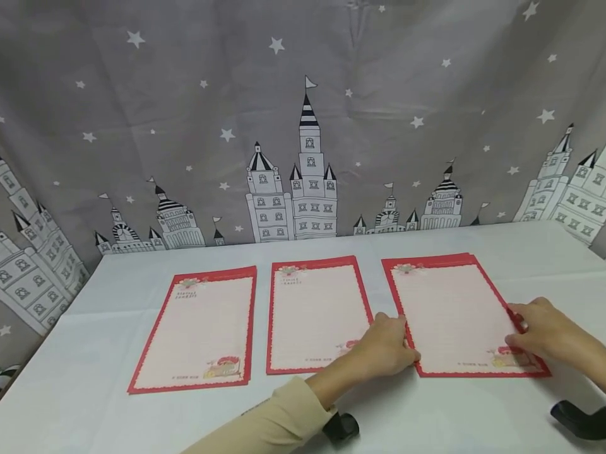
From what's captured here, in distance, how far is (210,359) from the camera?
45.5 cm

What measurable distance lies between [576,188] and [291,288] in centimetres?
60.2

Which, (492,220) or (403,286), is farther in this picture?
(492,220)

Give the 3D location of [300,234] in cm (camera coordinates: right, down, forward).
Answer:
(-0.7, 1.9, 69.4)

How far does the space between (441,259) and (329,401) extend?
1.275 feet

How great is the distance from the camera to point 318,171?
1.975 ft

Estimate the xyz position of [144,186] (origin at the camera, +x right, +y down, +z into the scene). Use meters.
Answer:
(-0.309, -0.088, 0.587)

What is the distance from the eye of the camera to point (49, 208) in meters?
0.576

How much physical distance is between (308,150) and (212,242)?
322 millimetres

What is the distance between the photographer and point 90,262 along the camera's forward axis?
65.4cm

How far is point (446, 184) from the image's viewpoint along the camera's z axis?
633 mm

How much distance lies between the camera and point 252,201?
2.076 ft

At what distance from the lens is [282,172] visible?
59.7 cm

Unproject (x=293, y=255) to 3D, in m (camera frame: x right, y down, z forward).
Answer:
(-0.020, 0.066, 0.640)

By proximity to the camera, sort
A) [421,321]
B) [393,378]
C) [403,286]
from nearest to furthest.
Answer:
[393,378], [421,321], [403,286]

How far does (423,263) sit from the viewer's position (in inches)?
23.56

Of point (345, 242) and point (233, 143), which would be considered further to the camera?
point (345, 242)

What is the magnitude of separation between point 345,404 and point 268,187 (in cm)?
42.8

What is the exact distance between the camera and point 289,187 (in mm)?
619

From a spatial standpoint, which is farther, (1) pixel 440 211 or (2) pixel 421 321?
(1) pixel 440 211

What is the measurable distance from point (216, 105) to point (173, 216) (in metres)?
0.273

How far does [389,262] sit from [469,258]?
14.8cm

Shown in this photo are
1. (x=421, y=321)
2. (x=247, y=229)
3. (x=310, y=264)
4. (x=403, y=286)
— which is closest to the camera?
(x=421, y=321)
